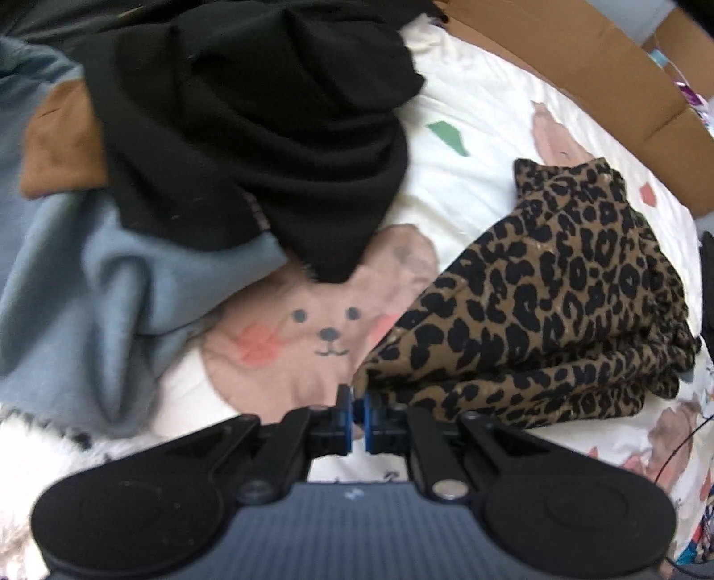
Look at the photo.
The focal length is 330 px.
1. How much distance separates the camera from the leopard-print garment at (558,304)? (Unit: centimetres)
approximately 21.2cm
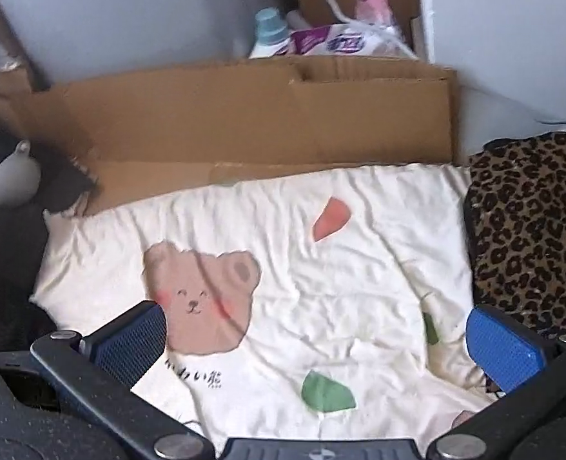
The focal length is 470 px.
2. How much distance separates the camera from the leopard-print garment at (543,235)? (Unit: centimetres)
approximately 58.3cm
